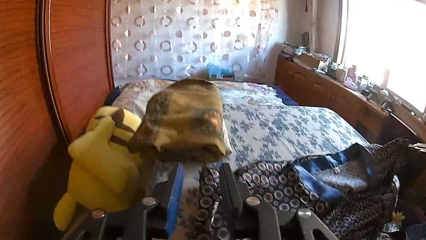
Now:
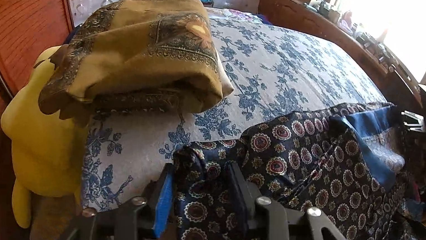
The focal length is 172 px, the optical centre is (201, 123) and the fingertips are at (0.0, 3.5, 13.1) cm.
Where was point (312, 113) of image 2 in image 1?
[276, 162]
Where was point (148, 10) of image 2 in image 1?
[187, 104]
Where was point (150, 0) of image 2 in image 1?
[187, 94]
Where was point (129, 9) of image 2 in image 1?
[176, 101]
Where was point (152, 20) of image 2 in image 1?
[191, 113]
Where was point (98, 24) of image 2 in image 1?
[160, 109]
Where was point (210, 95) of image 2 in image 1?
[218, 154]
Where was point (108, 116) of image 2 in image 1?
[166, 159]
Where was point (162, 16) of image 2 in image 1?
[196, 111]
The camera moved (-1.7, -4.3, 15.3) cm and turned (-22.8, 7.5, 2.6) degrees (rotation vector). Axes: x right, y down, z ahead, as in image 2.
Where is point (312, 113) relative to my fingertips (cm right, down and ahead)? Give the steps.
In image 1: (276, 162)
Lens distortion: too large to triangulate
Depth by eye ≈ 13.8 cm
Right of the camera ≈ 10.4 cm
Down from the camera ≈ -0.9 cm
Offset = (right, down, depth) - fingertips = (10.4, -0.9, 13.8) - (0.0, 3.5, 13.1) = (10.4, -4.4, 0.7) cm
Between the fingers? no
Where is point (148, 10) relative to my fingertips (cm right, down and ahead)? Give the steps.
In image 1: (187, 104)
Lens distortion: too large to triangulate
Depth by eye ≈ 16.6 cm
Right of the camera ≈ -6.5 cm
Down from the camera ≈ -13.5 cm
Offset = (right, down, depth) - fingertips = (-6.5, -13.5, 16.6) - (0.0, 3.5, 13.1) = (-6.5, -17.0, 3.5) cm
Between the fingers? no
